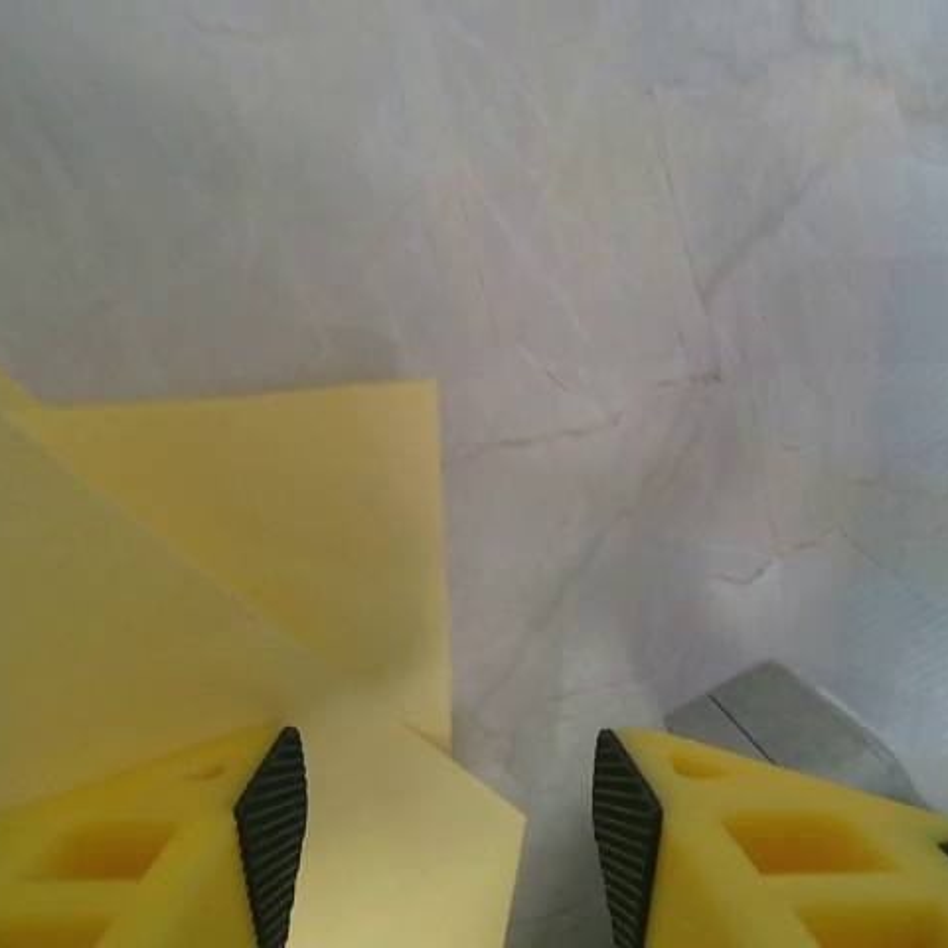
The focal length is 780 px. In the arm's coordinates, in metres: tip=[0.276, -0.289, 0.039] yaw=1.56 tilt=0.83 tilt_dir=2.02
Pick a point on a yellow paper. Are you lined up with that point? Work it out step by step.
Yellow paper: pixel (54, 650)
Where the gripper would land if lowered straight down: (343, 718)
Gap right in the image ≈ -0.037 m
Gap up in the image ≈ 0.019 m
Image right, in the arm's axes = (cos(yaw), sin(yaw)) = (cos(1.56), sin(1.56)) = (0.011, 1.000)
Image up, in the arm's axes = (-sin(yaw), cos(yaw)) = (-1.000, 0.011)
Move = gap right × image right + gap up × image up = -0.037 × (0.011, 1.000) + 0.019 × (-1.000, 0.011) = (-0.019, -0.037) m
Goal = tip + move = (0.276, -0.289) + (-0.019, -0.037) = (0.257, -0.326) m
Distance to move = √((-0.019)² + (-0.037)²) = 0.042 m
Lined up (within 0.02 m)? 0.042 ≥ 0.02, so no
